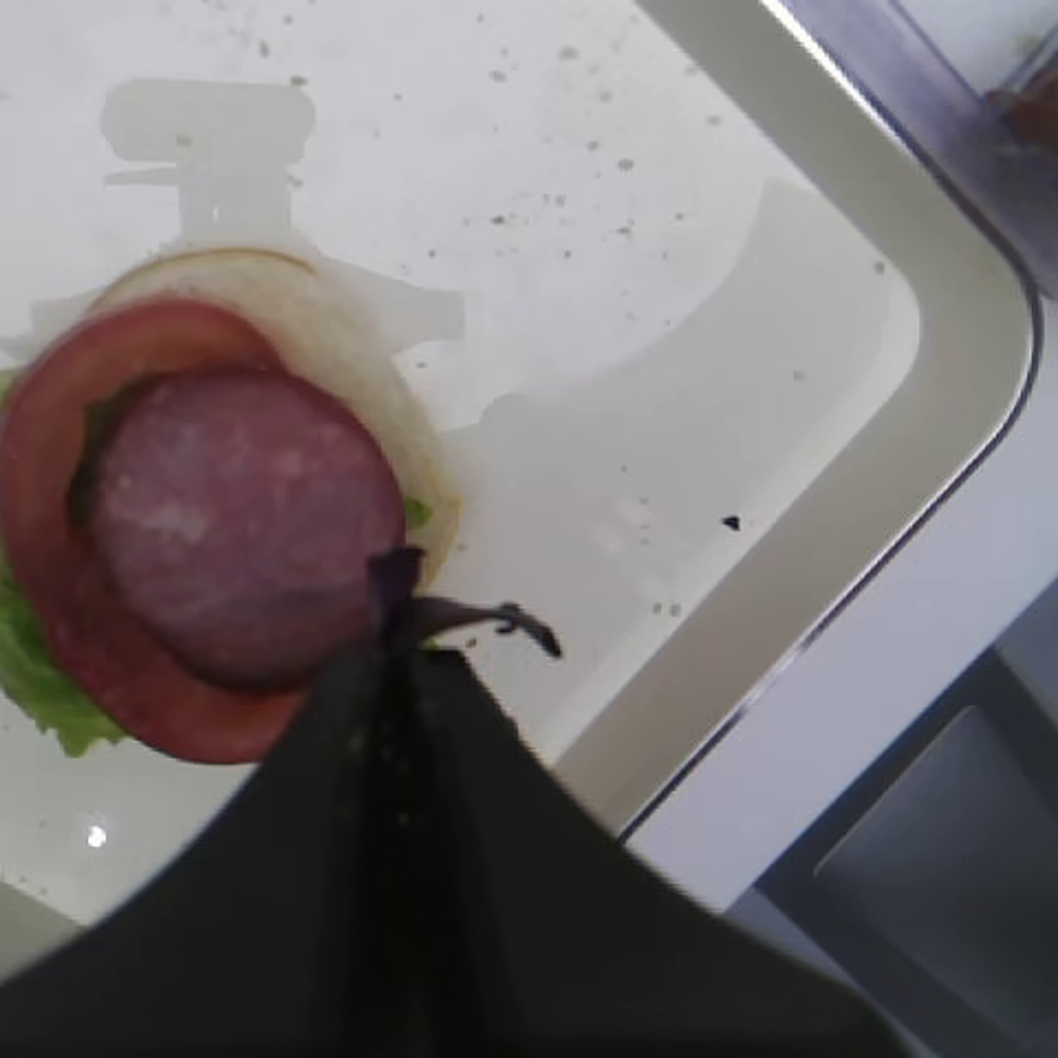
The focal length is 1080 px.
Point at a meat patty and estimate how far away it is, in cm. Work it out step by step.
Pixel: (247, 501)
Opposite edges: (133, 404), (362, 633)
Span in pixels = √((362 − 133)² + (633 − 404)²) = 324 px
Actual span ≈ 5.9 cm
Distance = focal length × actual span / span in pixels = 1080 × 5.9 / 324 = 19.7 cm
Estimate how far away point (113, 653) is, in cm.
19.7
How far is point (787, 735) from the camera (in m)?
0.268
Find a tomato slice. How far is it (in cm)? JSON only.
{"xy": [199, 721], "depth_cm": 20.3}
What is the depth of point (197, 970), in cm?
6.1
